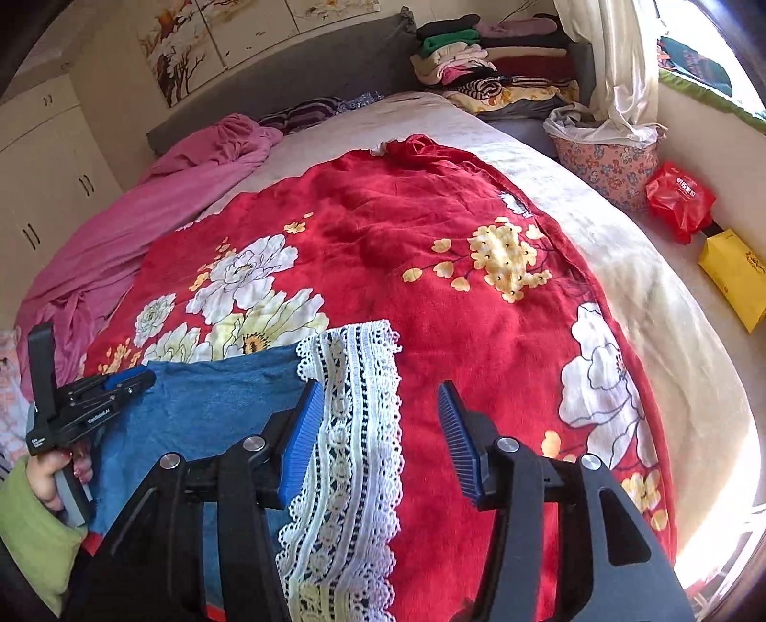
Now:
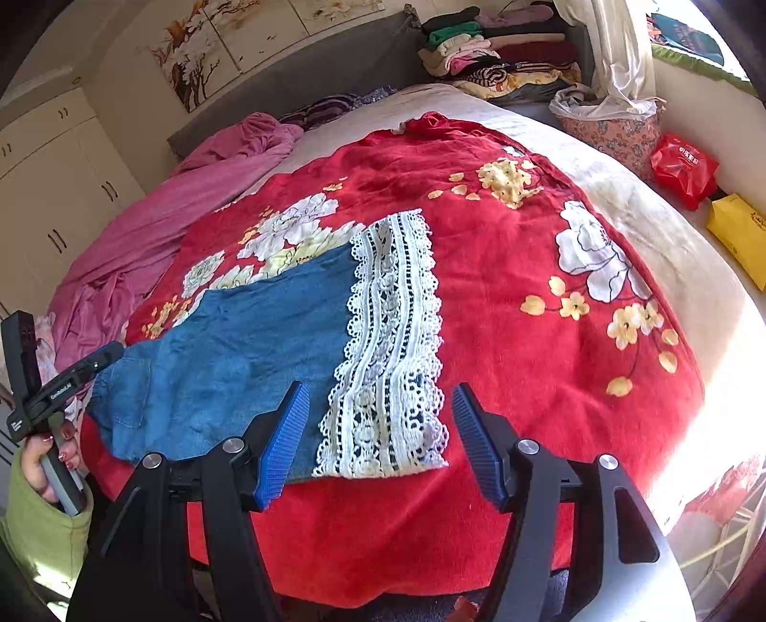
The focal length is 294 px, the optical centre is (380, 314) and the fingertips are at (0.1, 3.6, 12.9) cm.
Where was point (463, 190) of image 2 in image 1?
[449, 271]
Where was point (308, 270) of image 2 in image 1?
[249, 376]
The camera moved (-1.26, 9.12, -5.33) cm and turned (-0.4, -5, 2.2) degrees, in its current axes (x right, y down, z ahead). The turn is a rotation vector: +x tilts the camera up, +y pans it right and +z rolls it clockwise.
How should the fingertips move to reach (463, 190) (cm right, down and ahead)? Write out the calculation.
Same point in image 1: (449, 271)
Lens distortion: too large to triangulate
Depth ≈ 28.1 cm
Right of the camera ≈ 8.8 cm
Down from the camera ≈ -13.0 cm
From the fingertips = (right, down, depth) - fingertips = (8.8, -13.0, 28.1) - (0.1, 3.6, 12.9) = (8.7, -16.6, 15.2) cm
If I closed now, would that point be between the fingertips? no
